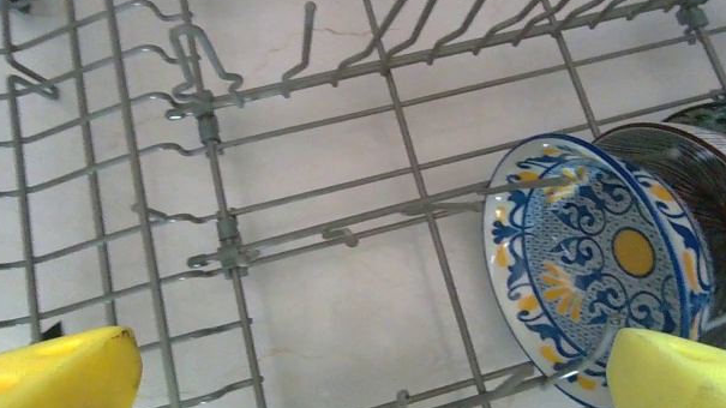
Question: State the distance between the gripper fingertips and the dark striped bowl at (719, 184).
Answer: 152 millimetres

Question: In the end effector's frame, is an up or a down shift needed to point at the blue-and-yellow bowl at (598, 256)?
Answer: down

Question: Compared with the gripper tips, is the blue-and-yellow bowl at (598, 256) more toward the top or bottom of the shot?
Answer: top

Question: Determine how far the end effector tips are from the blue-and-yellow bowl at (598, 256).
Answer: 192 millimetres

